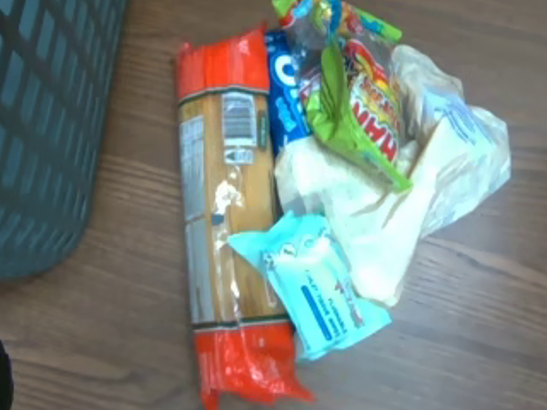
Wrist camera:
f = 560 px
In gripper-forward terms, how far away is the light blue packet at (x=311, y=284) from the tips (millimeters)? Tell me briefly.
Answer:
Roughly 252mm.
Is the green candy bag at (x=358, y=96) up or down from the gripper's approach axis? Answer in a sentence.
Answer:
Move the gripper down.
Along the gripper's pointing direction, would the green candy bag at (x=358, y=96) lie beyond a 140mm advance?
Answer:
yes
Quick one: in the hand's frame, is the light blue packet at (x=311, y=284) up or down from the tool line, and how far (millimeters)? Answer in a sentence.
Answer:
You'd move 174mm down.
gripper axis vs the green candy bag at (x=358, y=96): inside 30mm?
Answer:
no
